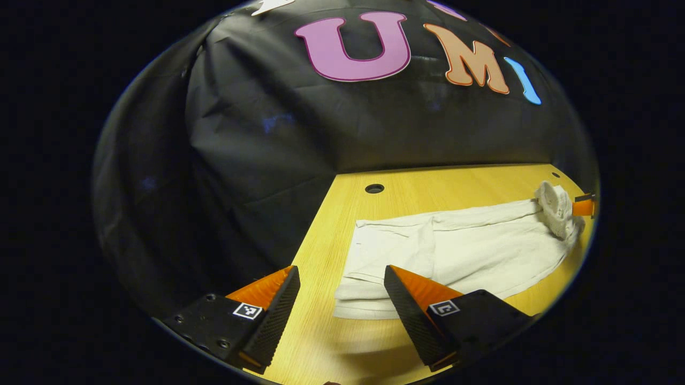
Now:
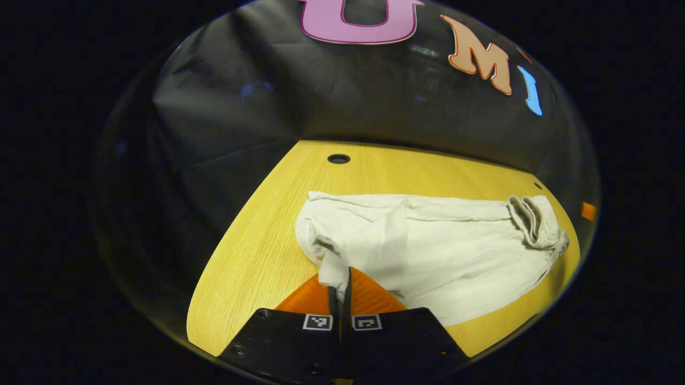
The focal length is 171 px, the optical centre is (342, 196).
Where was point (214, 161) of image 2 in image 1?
[262, 198]
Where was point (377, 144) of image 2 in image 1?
[404, 168]
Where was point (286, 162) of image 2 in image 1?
[330, 196]
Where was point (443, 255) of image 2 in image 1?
[467, 255]
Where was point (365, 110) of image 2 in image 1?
[388, 141]
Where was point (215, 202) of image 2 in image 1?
[265, 234]
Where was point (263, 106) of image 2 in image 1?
[299, 148]
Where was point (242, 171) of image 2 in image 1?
[289, 205]
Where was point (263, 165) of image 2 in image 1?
[308, 199]
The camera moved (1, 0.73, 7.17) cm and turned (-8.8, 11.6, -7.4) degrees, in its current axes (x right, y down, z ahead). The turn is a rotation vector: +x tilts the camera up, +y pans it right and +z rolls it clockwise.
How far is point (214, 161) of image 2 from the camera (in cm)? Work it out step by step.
Match in image 1: (262, 198)
Lens distortion: too large to triangulate
Depth by eye ≈ 39.6 cm
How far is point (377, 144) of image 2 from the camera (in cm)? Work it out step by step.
Match in image 1: (404, 168)
Lens distortion: too large to triangulate
Depth by eye ≈ 48.3 cm
